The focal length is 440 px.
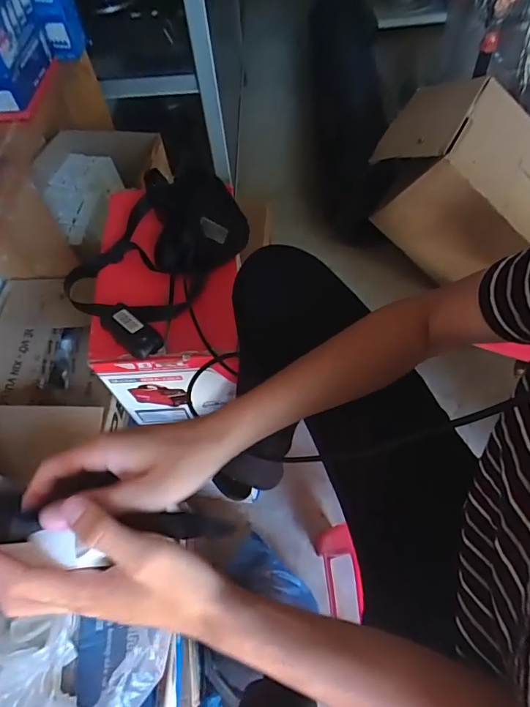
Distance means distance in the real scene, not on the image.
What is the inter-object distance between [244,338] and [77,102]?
92.9 centimetres

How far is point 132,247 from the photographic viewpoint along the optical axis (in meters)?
0.749

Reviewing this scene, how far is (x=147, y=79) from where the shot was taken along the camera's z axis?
1154 mm

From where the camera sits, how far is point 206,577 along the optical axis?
292 millimetres

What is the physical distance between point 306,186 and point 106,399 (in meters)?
1.262

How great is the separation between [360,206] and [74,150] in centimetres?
98.9

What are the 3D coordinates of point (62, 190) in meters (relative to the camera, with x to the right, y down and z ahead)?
(-0.554, -0.445, 1.195)

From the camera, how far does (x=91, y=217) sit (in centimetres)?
112.6

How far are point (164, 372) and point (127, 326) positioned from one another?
0.094 meters

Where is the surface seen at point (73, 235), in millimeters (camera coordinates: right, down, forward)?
(-485, -300, 1108)

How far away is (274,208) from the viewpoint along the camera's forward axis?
5.525ft

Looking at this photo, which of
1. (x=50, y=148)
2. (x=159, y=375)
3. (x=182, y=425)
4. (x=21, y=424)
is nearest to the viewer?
(x=182, y=425)

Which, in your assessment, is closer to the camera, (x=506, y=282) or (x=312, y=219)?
(x=506, y=282)

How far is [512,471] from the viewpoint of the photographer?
32.7cm

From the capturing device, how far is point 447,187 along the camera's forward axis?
113.1 centimetres

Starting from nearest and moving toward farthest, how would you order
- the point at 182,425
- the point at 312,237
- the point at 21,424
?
the point at 182,425, the point at 21,424, the point at 312,237

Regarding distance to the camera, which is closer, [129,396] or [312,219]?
[129,396]

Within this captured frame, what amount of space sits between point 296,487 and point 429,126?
999mm

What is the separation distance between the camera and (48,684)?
484 mm

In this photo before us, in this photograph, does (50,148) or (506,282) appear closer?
(506,282)

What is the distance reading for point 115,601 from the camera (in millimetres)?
276

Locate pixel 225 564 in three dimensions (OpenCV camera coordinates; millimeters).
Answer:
(-78, 420, 869)

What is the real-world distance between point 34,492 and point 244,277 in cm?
32.1
